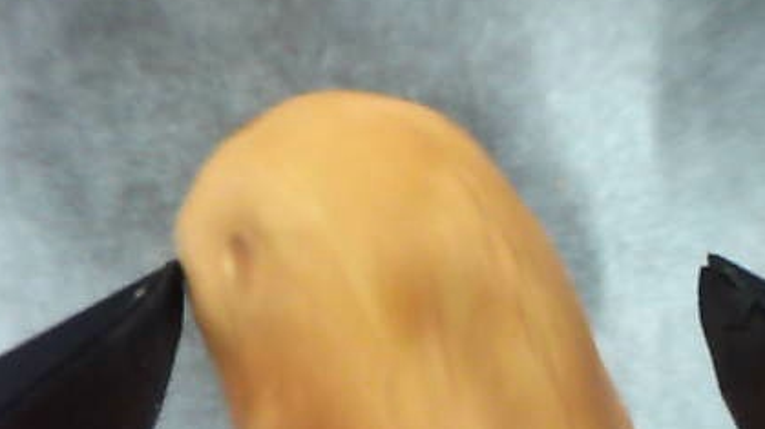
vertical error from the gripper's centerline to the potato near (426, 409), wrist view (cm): down 0.6
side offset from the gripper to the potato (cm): left 0.2
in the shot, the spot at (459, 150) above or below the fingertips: above
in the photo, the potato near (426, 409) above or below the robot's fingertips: below
